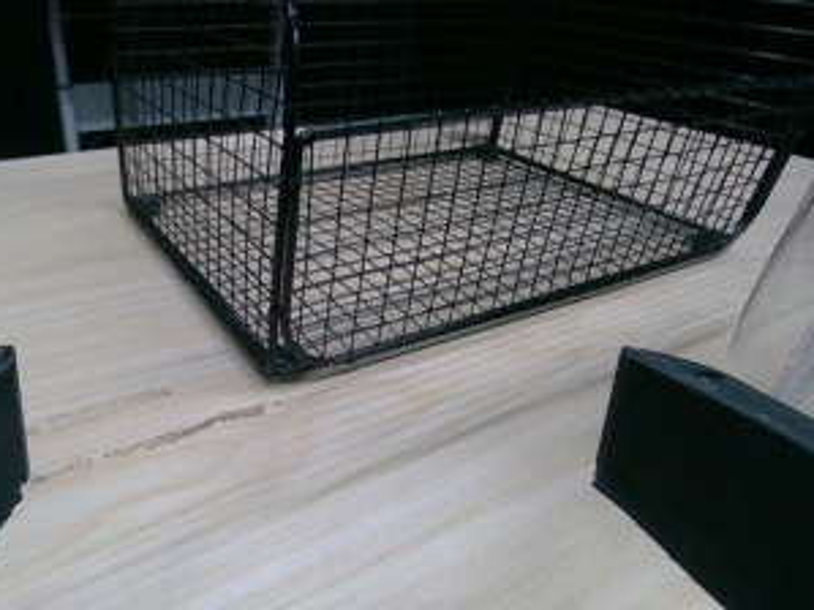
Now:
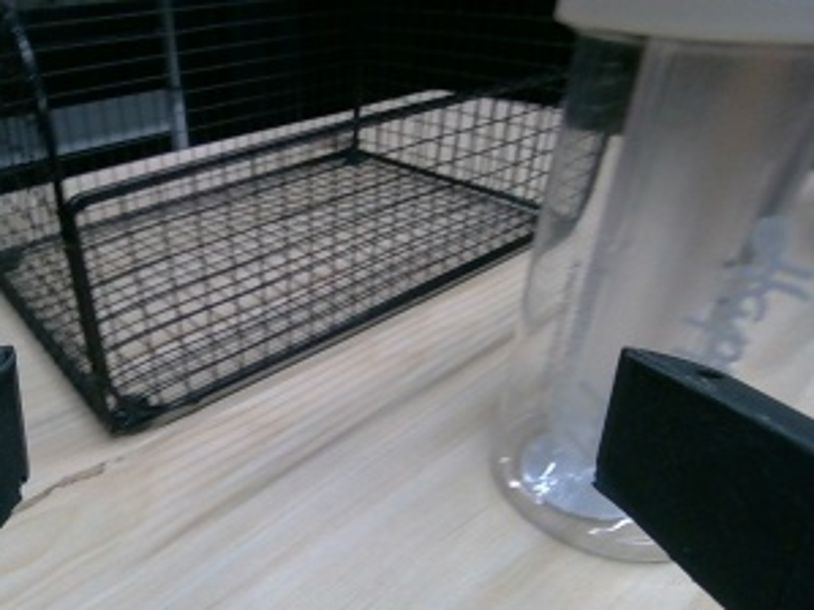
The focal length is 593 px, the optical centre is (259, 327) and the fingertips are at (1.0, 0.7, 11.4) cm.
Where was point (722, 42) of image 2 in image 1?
out of view
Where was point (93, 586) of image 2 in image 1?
[260, 518]
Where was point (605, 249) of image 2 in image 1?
out of view
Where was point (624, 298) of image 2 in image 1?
out of view
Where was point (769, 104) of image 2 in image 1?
out of view
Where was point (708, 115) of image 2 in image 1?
out of view
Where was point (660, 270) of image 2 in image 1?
out of view
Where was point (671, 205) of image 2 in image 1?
out of view
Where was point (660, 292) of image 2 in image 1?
out of view
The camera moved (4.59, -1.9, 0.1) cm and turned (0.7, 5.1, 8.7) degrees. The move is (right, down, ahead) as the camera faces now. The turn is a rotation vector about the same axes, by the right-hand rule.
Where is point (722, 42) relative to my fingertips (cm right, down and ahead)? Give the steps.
Match in image 1: out of view, so can't triangulate
Depth ~ 10.8 cm
Right of the camera = (x - centre x) * depth / focal length = (722 - 259) * 10.8 / 593 = 8.4 cm
Down from the camera = (y - centre y) * depth / focal length = (42 - 327) * 10.8 / 593 = -5.2 cm
From the fingertips = (right, down, depth) - fingertips = (8.4, -5.2, 10.8) - (1.0, 0.7, 11.4) = (7.4, -5.9, -0.6) cm
Would closing now pinch that exact spot? no
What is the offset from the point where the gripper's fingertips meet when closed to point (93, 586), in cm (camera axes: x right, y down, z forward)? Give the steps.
Match in image 1: (260, 518)
Lens distortion: small
With the camera's turn undone = (260, 518) rotated by (-0.7, -5.1, -8.7) degrees = (237, 528)
Parallax in x = 237 - 93 = 144 px
Pixels from centre = 237 - 259 = -22 px
Depth = (focal length * move right - pixels from centre * move ahead) / parallax = (593 * 4.59 - (-22) * 0.1) / 144 = (2721.87 - (-2.2)) / 144 = 2724.07 / 144 = 18.9 cm
Right of the camera = (x - centre x) * depth / focal length = (93 - 259) * 18.9 / 593 = -5.3 cm
Down from the camera = (y - centre y) * depth / focal length = (586 - 327) * 18.9 / 593 = 8.3 cm
From the fingertips = (right, down, depth) - fingertips = (-5.3, 8.3, 18.9) - (1.0, 0.7, 11.4) = (-6.3, 7.6, 7.5) cm
Would closing now pinch that exact spot? no
